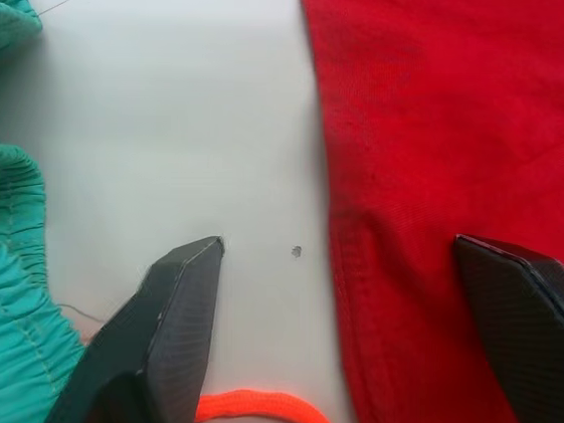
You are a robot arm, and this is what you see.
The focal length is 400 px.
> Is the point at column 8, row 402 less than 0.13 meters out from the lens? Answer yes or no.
yes
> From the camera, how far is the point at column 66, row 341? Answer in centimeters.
8.2 centimeters
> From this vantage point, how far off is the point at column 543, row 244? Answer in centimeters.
9.7 centimeters
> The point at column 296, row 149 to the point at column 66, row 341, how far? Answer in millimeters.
72 millimeters
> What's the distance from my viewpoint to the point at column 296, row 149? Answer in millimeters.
113 millimeters
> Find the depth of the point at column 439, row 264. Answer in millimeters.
96 millimeters
